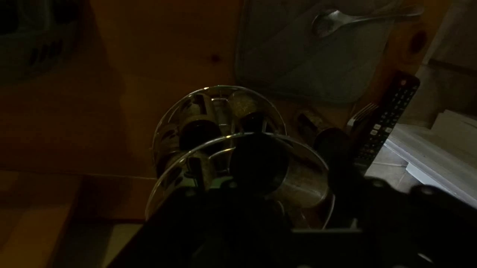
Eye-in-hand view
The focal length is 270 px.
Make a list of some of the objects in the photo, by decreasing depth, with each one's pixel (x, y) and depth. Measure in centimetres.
- metal fork: [354, 121]; 43.2 cm
- black remote control: [403, 86]; 39.6 cm
- metal spoon: [324, 25]; 33.9 cm

